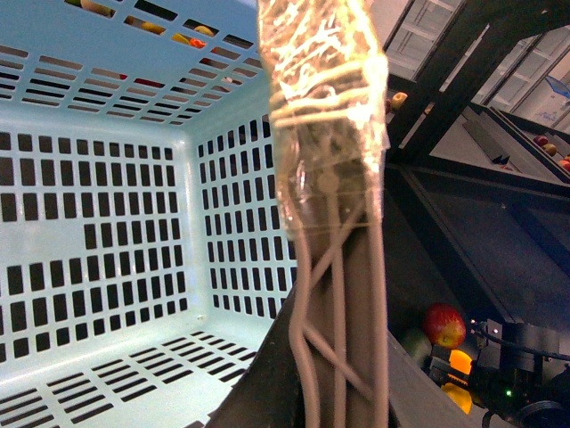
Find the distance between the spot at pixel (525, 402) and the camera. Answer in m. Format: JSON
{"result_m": 0.393}

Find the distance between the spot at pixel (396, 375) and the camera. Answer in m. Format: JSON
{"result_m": 0.068}

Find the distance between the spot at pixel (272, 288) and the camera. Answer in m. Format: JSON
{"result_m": 0.309}

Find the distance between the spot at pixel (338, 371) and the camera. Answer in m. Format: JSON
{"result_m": 0.065}

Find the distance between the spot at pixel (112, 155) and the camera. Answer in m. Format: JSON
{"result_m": 0.318}

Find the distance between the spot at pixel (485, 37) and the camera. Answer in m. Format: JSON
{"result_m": 0.848}

